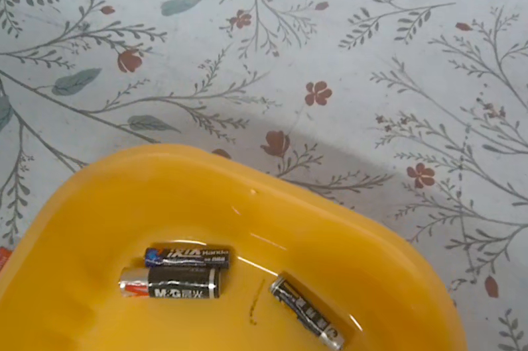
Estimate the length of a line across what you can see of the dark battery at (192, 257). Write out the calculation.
Real size ≈ 4.3 cm
Endpoints: (144, 256), (230, 258)
Apparent size = sqrt((230 - 144)^2 + (258 - 256)^2) = 86 px
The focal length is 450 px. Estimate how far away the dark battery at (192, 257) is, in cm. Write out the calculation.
Depth = focal length * real size / apparent size = 450 * 4.3 / 86 = 22.5 cm
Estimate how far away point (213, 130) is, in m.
0.261
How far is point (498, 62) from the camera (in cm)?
26.9
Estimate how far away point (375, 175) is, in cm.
24.7
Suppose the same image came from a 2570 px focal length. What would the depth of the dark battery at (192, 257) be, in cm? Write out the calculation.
Depth = focal length * real size / apparent size = 2570 * 4.3 / 86 = 128.5 cm
